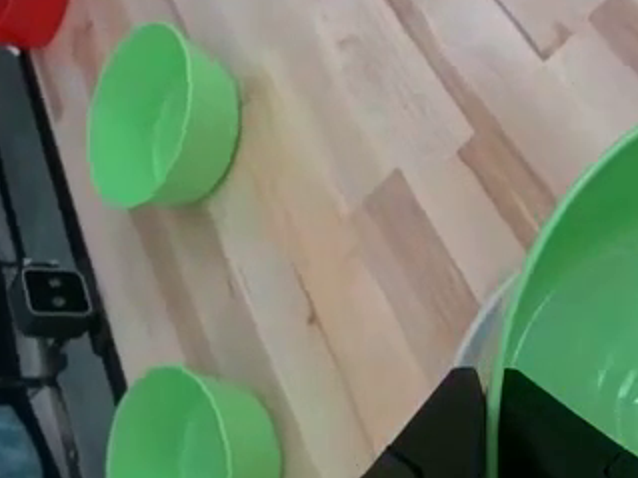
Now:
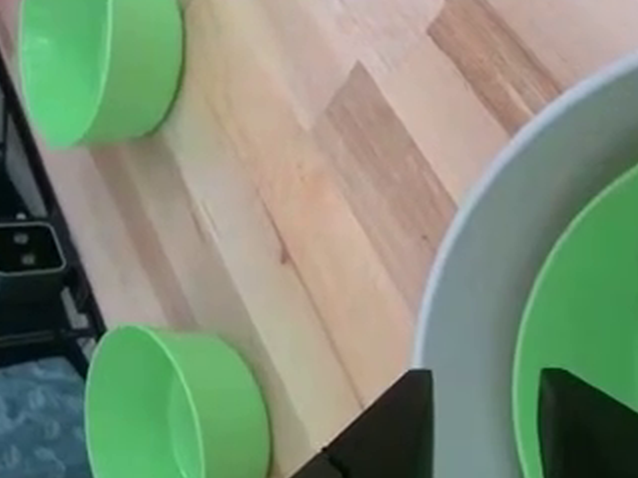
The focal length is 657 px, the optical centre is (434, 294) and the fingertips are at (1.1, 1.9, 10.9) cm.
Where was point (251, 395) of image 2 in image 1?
[268, 437]
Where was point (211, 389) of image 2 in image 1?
[238, 426]
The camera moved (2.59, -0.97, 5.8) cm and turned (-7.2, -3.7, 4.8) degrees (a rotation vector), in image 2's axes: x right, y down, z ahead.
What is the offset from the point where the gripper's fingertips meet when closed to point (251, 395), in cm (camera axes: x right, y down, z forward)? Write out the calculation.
Same point in image 1: (268, 437)
Lens distortion: small
Corrected for the turn = (268, 437) rotated by (7.2, 3.7, -4.8) degrees = (324, 362)
Shift in x = 324 - 251 = 73 px
Pixels from centre = 324 - 434 = -110 px
Depth = (focal length * move right - pixels from centre * move ahead) / shift = (657 * 2.59 - (-110) * 5.8) / 73 = (1701.63 - (-638)) / 73 = 2339.63 / 73 = 32.0 cm
Right of the camera = (x - centre x) * depth / focal length = (251 - 434) * 32.0 / 657 = -8.9 cm
Down from the camera = (y - centre y) * depth / focal length = (395 - 294) * 32.0 / 657 = 4.9 cm
From the fingertips = (right, down, depth) - fingertips = (-8.9, 4.9, 32.0) - (1.1, 1.9, 10.9) = (-10.0, 3.0, 21.1) cm
Between the fingers? no
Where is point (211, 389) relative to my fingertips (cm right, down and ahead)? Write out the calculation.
Same point in image 1: (238, 426)
Lens distortion: small
Corrected for the turn = (238, 426) rotated by (7.2, 3.7, -4.8) degrees = (294, 354)
Shift in x = 294 - 211 = 83 px
Pixels from centre = 294 - 434 = -140 px
Depth = (focal length * move right - pixels from centre * move ahead) / shift = (657 * 2.59 - (-140) * 5.8) / 83 = (1701.63 - (-812)) / 83 = 2513.63 / 83 = 30.3 cm
Right of the camera = (x - centre x) * depth / focal length = (211 - 434) * 30.3 / 657 = -10.3 cm
Down from the camera = (y - centre y) * depth / focal length = (389 - 294) * 30.3 / 657 = 4.4 cm
From the fingertips = (right, down, depth) - fingertips = (-10.3, 4.4, 30.3) - (1.1, 1.9, 10.9) = (-11.4, 2.5, 19.4) cm
Between the fingers? no
